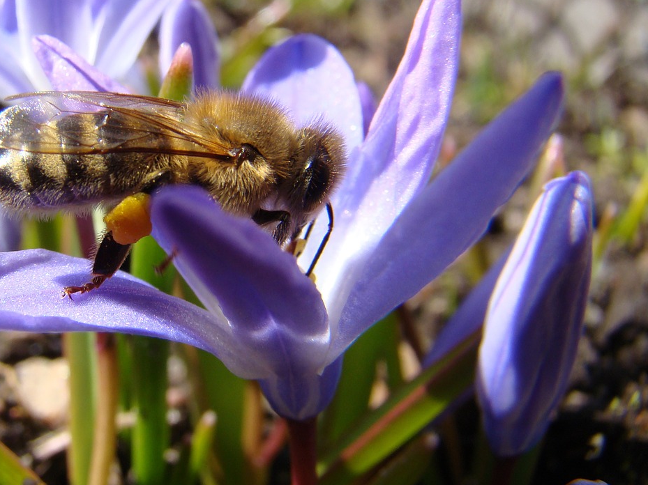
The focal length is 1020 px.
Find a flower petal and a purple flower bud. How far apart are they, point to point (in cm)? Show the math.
Flower petal: pixel (42, 303), depth ≈ 3.5 cm
Purple flower bud: pixel (536, 318), depth ≈ 3.9 cm
Offset in the image plane ≈ 1.8 cm
Depth offset = 3.9 − 3.5 = 0.4 cm
Distance = √(offset in the image plane² + depth offset²) = √(1.8² + 0.4²) = 1.8 cm
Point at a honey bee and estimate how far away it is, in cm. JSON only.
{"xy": [154, 159], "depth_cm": 3.9}
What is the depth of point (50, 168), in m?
0.040
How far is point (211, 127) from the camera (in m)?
0.040
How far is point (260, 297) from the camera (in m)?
0.034
